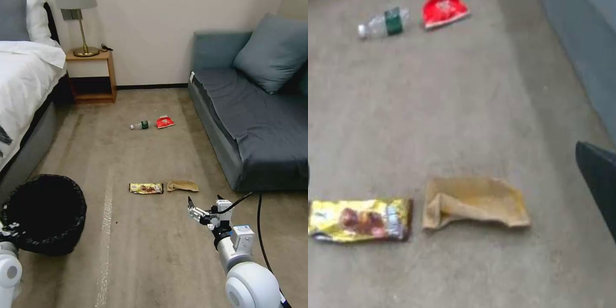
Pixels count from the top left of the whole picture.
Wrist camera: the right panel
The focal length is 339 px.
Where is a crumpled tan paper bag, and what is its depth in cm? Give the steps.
Position in the image: (475, 201)
Edge pixels: (425, 203), (523, 201)
Span in pixels = √((523 − 425)² + (203 − 201)²) = 98 px
Actual span ≈ 16.6 cm
Distance = focal length × actual span ÷ span in pixels = 339 × 16.6 ÷ 98 = 57.4 cm
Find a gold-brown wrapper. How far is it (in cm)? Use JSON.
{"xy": [358, 218], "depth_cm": 62.3}
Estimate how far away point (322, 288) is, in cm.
55.4
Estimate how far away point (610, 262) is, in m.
0.51
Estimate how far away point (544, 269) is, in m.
0.52
